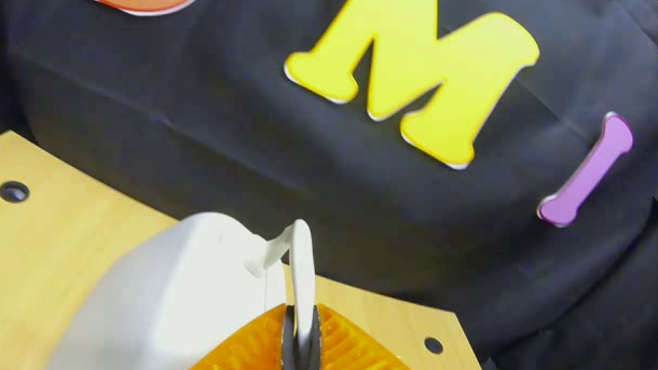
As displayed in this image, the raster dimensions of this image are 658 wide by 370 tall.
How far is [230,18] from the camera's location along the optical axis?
0.416m

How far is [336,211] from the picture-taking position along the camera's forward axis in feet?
1.884

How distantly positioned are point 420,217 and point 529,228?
262 millimetres

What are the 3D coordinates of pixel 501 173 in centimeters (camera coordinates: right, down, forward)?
(31.0, -1.9, 56.1)

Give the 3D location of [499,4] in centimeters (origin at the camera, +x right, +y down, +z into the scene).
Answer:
(28.2, -32.0, 42.9)

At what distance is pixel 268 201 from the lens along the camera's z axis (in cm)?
55.6

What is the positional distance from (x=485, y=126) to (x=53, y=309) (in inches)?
27.35

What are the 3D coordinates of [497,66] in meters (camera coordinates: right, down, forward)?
(0.276, -0.210, 0.473)

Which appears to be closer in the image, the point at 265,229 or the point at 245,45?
the point at 245,45

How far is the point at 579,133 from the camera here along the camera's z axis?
54.1cm

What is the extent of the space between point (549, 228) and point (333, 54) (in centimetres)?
59.5

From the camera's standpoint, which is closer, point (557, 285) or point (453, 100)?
point (453, 100)

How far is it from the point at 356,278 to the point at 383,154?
299 mm

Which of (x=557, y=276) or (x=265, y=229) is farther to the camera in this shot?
(x=557, y=276)

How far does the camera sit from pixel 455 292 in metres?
0.709

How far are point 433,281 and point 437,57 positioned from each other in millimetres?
502

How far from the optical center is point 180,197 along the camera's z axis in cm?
54.3

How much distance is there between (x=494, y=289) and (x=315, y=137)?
58.0 cm

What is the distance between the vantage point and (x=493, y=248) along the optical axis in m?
0.644

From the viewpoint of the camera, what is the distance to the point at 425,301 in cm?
71.7

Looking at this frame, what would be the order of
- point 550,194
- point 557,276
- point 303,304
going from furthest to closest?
1. point 557,276
2. point 550,194
3. point 303,304

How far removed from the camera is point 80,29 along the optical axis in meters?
0.379

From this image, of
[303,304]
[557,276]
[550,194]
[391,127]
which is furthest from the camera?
[557,276]
